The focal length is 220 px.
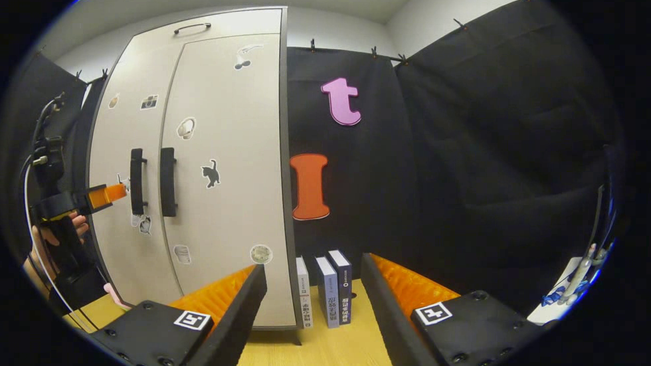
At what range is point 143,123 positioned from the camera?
0.321 m

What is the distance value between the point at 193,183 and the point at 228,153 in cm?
9.5

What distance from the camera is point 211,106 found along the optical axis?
1.180 ft

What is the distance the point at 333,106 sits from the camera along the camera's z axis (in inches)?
37.93

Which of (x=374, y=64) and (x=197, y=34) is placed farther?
(x=374, y=64)

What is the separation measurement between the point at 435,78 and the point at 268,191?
1.056 metres

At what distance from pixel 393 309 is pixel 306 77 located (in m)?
1.091

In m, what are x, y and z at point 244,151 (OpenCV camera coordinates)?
(-0.153, -0.066, 0.376)

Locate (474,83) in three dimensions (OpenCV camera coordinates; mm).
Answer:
(685, -484, 678)

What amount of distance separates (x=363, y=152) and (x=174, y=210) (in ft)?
2.766

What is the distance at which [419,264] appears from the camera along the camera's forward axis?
39.55 inches

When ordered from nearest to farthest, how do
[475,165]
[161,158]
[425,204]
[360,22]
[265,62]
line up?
[161,158] → [265,62] → [475,165] → [425,204] → [360,22]

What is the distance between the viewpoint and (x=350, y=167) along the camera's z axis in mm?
974

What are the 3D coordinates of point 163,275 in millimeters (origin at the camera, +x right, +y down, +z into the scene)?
(-351, 242, 327)

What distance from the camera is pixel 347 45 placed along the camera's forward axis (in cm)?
151.2

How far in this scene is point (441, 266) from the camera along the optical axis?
89.1cm

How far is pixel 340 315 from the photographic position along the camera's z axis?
60.9cm

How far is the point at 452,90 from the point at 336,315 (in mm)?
1182

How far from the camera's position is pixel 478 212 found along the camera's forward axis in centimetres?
75.1

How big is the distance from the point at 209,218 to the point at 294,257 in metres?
0.188

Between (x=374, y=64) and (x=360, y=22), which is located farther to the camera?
(x=360, y=22)

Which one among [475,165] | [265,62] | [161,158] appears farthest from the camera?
[475,165]

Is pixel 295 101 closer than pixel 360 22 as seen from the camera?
Yes
